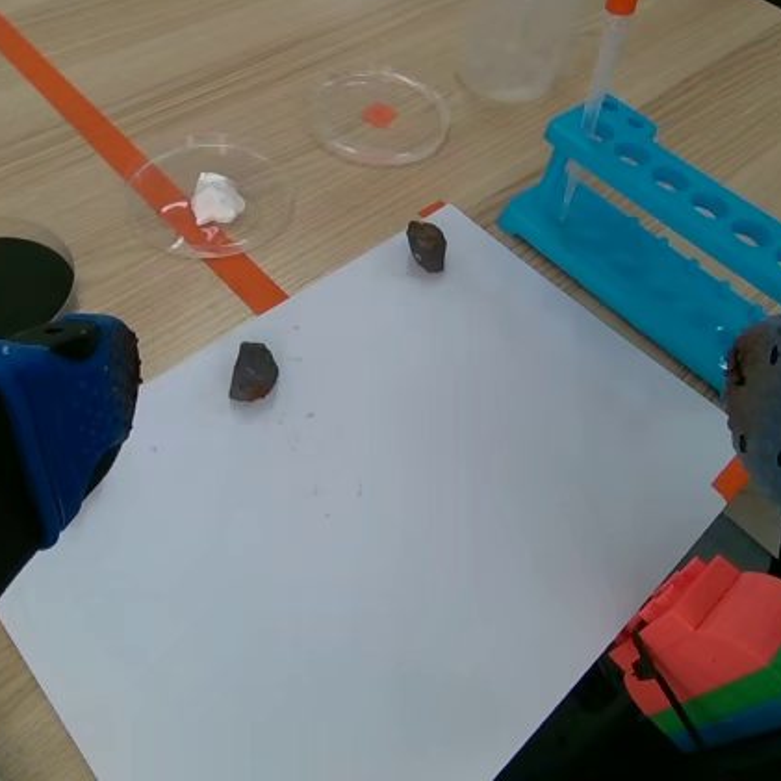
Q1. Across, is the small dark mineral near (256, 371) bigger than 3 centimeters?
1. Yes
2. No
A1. 2. No

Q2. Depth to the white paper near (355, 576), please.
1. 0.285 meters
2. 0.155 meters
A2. 1. 0.285 meters

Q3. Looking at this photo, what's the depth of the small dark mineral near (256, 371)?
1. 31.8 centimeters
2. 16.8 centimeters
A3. 1. 31.8 centimeters

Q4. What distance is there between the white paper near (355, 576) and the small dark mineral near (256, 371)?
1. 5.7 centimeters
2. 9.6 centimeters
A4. 2. 9.6 centimeters

